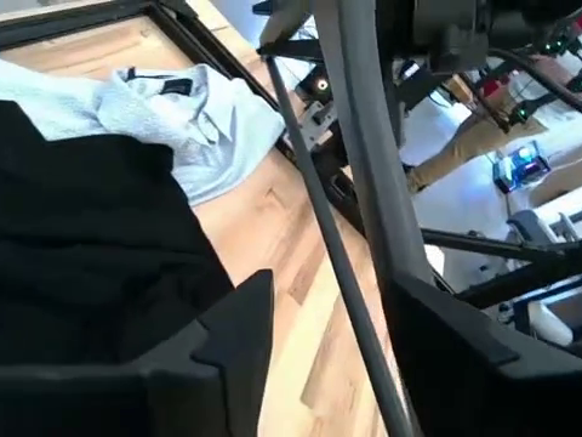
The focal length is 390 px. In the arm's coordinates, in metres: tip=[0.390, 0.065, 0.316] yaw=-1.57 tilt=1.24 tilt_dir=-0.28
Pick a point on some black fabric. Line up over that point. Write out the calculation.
Black fabric: pixel (64, 267)
Where the gripper would land: below the image
Offset right in the image ≈ -0.055 m
Offset up in the image ≈ 0.130 m
Image right, in the arm's axes = (cos(yaw), sin(yaw)) = (cos(-1.57), sin(-1.57)) = (0.001, -1.000)
Image up, in the arm's axes = (-sin(yaw), cos(yaw)) = (1.000, 0.001)
Move = offset right · image right + offset up · image up = -0.055 · (0.001, -1.000) + 0.130 · (1.000, 0.001) = (0.130, 0.055) m
Goal = tip + move = (0.390, 0.065) + (0.130, 0.055) = (0.520, 0.120) m
Length of the move = √(0.130² + 0.055²) = 0.141 m
Already lined up (within 0.02 m)? 0.141 ≥ 0.02, so no
